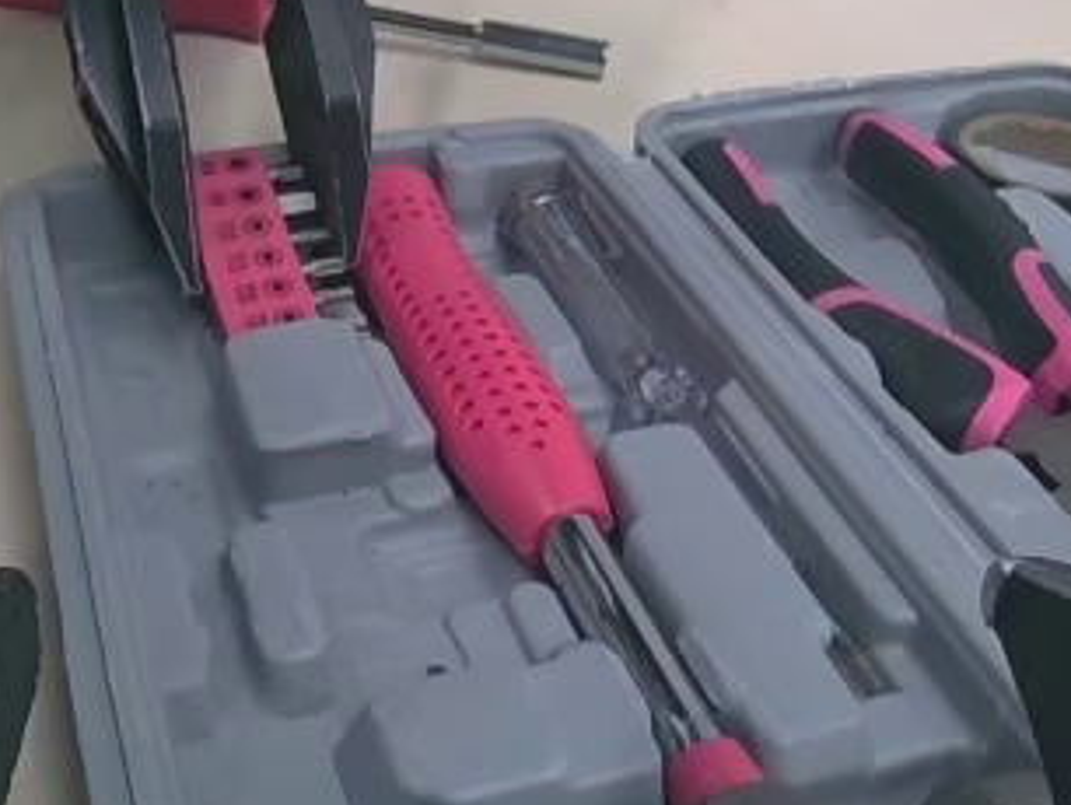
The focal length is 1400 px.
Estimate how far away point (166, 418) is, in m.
0.22
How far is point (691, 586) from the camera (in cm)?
18.6
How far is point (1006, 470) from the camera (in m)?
0.21
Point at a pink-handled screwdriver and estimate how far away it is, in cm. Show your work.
Position in the image: (516, 442)
Edges: (490, 522), (593, 462)
Size in pixels = √((593 - 490)² + (522 - 462)²) = 119 px
Real size ≈ 1.8 cm
Distance = focal length · real size / size in pixels = 1400 · 1.8 / 119 = 21.2 cm
